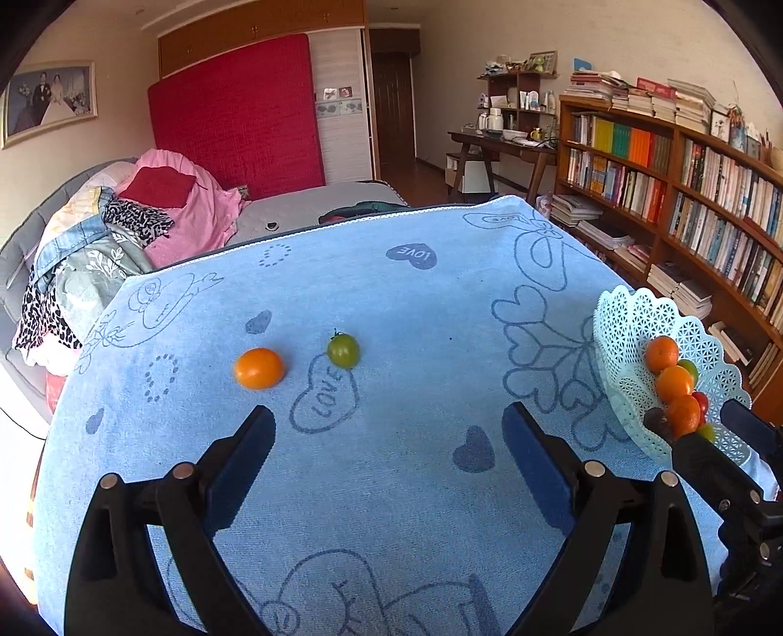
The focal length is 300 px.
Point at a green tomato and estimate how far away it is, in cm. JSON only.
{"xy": [344, 349], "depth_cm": 25.2}
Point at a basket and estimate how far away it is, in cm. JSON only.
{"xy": [632, 318], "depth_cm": 23.9}
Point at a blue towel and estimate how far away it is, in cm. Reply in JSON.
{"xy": [392, 304], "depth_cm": 32.6}
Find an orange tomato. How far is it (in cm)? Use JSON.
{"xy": [258, 368], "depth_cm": 23.3}
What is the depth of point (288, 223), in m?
1.507
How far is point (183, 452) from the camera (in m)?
0.192
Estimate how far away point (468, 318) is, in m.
0.302
